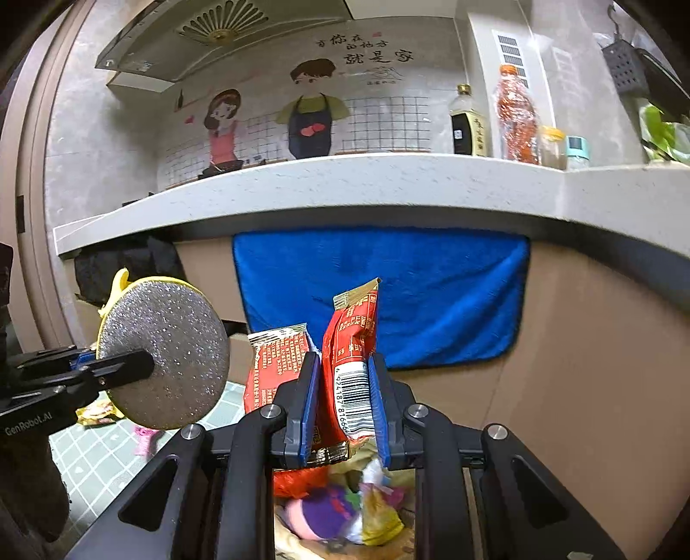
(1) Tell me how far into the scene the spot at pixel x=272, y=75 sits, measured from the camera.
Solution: 72.3cm
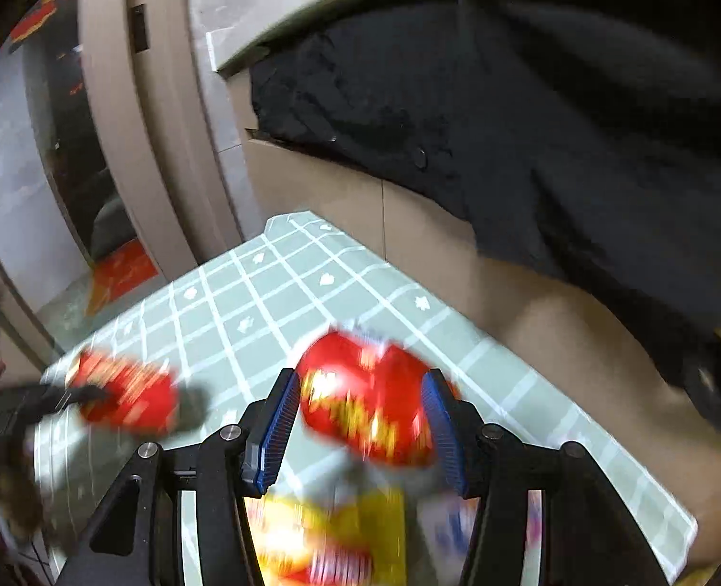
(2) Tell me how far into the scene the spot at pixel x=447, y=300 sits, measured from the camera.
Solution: 26.5cm
